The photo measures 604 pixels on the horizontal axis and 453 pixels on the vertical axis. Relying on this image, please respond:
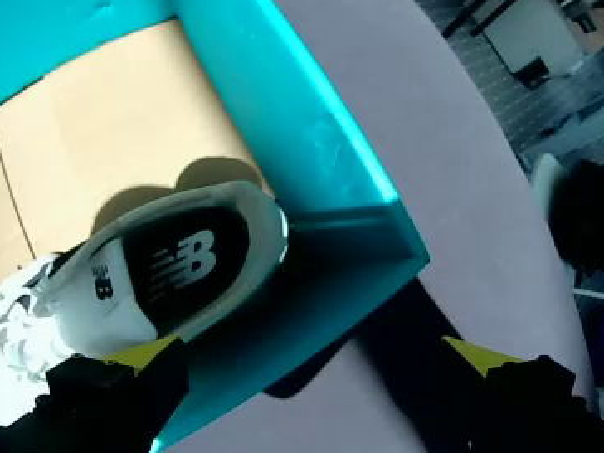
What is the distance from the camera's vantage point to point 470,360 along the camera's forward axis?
8.7 cm

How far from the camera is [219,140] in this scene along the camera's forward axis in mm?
286

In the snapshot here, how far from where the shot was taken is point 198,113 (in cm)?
28.4

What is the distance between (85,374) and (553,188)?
120.3 centimetres

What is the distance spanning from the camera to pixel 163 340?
102mm

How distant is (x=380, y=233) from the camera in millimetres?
188

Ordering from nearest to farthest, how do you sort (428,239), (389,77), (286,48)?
(286,48) < (428,239) < (389,77)

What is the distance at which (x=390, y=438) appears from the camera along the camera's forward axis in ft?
0.952

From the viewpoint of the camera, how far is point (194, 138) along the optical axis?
0.280m

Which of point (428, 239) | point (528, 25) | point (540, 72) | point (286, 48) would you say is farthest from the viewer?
point (540, 72)

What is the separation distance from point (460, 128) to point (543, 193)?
0.746 meters

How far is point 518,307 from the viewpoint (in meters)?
0.362

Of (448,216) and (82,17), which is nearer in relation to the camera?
(82,17)

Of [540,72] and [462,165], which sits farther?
[540,72]

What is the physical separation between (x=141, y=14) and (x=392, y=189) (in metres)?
0.278

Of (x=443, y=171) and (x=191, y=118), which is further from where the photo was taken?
(x=443, y=171)

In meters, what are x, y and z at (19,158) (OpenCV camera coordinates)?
(-0.249, -0.057, 0.229)

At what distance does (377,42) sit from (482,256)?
10.88 inches

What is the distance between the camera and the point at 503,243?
0.368 metres

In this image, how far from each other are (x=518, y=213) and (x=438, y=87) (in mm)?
190

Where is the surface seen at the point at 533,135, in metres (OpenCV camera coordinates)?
(1.292, -0.503, 1.599)

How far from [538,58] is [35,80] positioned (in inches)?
82.72

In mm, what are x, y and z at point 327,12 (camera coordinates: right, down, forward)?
(29, -250, 354)
